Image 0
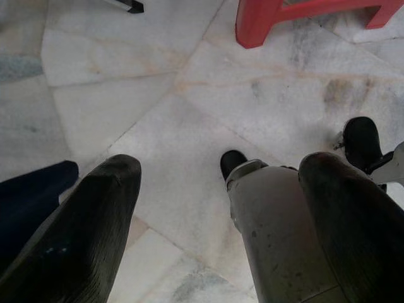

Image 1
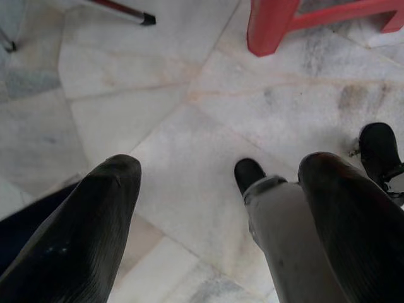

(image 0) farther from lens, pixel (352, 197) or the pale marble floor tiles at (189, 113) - The pale marble floor tiles at (189, 113)
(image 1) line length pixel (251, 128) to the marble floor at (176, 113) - 7.3 inches
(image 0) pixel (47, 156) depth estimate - 25.4 inches
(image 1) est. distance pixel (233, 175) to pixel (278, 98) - 8.4 inches
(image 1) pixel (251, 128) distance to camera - 24.3 inches
